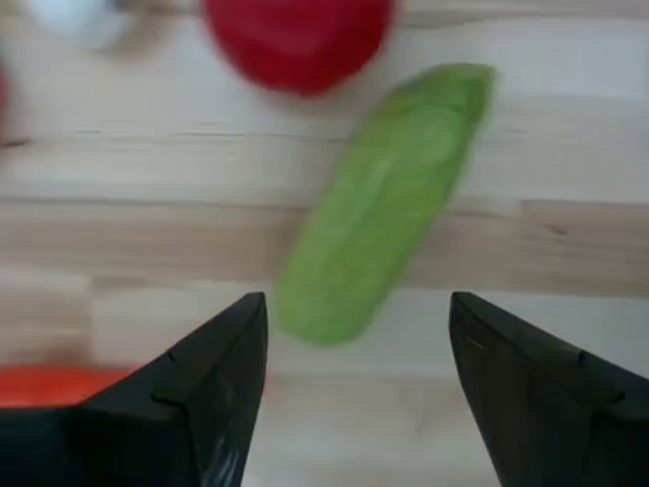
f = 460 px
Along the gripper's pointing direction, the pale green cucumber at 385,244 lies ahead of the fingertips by 2 inches.
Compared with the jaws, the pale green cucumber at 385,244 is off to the right.
